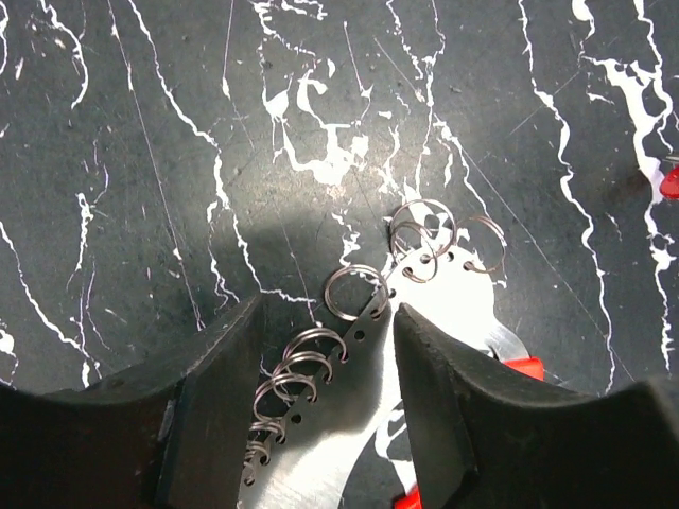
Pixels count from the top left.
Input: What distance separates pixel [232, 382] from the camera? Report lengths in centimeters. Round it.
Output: Roughly 11cm.
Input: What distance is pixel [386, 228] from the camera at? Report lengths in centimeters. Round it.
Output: The camera is 16cm from pixel [386, 228].
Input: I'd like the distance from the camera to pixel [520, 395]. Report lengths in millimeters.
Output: Close to 66mm.
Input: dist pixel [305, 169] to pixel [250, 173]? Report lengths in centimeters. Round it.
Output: Roughly 2cm in a straight line.
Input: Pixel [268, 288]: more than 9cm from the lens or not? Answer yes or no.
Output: Yes
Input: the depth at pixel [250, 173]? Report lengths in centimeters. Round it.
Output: I'd say 15cm.
